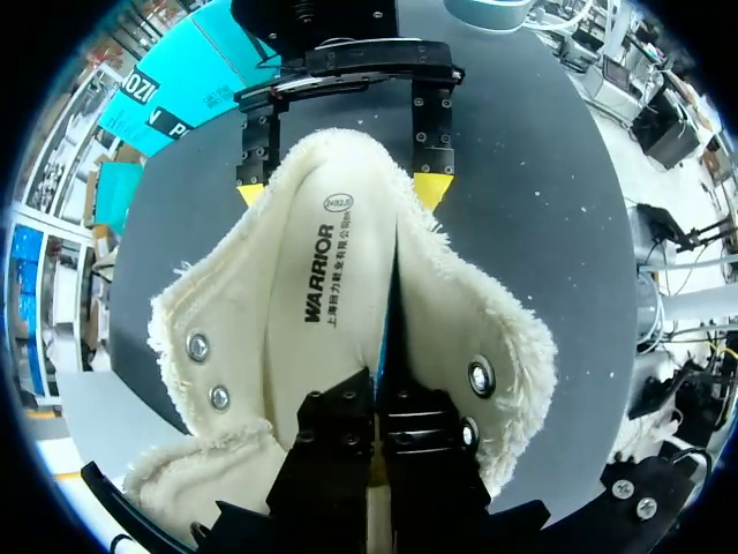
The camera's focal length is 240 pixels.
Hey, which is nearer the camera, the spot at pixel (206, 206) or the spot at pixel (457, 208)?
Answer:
spot at pixel (457, 208)
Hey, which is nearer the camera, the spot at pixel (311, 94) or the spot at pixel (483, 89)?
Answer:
spot at pixel (311, 94)
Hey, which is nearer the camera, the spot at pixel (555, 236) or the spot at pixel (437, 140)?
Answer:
spot at pixel (437, 140)
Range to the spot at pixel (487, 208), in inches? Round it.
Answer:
6
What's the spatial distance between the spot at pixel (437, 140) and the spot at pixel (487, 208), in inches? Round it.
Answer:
2
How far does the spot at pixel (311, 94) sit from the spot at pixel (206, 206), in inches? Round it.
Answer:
5
